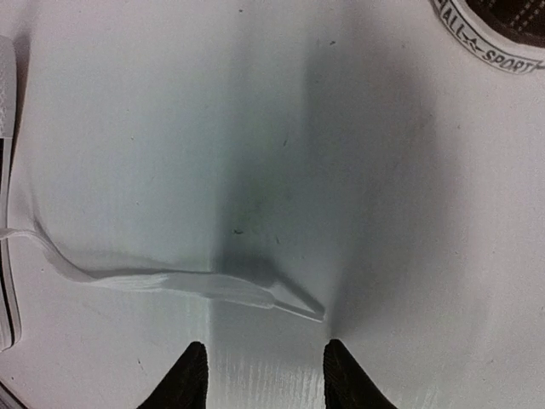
Out of the spot at pixel [135, 374] and the spot at pixel [447, 391], the one further from the camera is the spot at pixel [135, 374].
Along the camera's viewing axis, the spot at pixel [336, 53] is 0.094 metres out.
From the lens, the spot at pixel [117, 87] is about 0.122 metres away.
Relative to the camera, the spot at pixel [61, 252] sits at a depth of 0.139 metres.
Taking depth into account, the spot at pixel [61, 252] and the spot at pixel [336, 53] are 0.170 metres apart.
The camera sees the spot at pixel [284, 336] at a depth of 0.103 metres.
The camera is separated from the spot at pixel [306, 177] by 0.099 metres.
